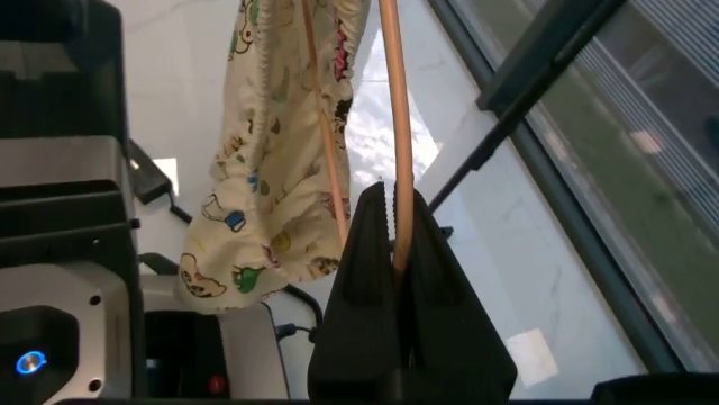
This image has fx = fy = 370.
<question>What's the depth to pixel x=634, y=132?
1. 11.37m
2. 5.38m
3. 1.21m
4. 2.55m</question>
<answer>3</answer>
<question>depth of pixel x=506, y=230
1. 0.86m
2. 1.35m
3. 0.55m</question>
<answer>2</answer>
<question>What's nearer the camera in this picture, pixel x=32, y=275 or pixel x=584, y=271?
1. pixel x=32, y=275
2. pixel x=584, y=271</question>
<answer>1</answer>
